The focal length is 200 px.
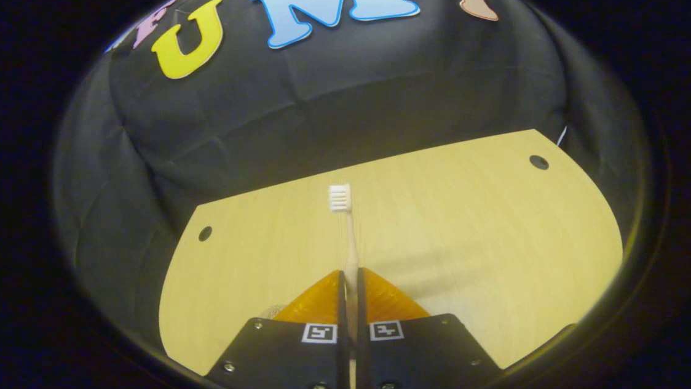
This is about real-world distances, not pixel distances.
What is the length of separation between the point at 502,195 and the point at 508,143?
0.258 m

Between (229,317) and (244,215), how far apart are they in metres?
0.287

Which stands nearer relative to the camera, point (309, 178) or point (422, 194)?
point (422, 194)

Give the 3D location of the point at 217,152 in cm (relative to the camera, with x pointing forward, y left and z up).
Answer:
(47.0, 37.0, 13.4)

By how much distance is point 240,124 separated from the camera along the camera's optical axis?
41.9 centimetres

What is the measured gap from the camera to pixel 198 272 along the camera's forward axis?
0.330 metres

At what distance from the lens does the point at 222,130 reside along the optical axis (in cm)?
42.5

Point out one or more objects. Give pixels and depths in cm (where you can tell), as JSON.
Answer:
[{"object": "desktop", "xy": [475, 221], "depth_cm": 28.3}, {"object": "toothbrush", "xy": [353, 260]}]

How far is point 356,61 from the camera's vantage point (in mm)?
332

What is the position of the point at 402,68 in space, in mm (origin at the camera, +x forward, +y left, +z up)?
(342, -128, 319)

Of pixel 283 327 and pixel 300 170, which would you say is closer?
pixel 283 327

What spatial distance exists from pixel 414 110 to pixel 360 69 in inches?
6.78

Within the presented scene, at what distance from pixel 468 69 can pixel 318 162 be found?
1.639ft

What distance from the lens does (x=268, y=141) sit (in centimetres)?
46.2

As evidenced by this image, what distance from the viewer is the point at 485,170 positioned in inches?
14.22

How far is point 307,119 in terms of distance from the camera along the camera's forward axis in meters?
0.428

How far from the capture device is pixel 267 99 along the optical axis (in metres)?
0.382

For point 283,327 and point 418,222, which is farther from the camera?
point 418,222
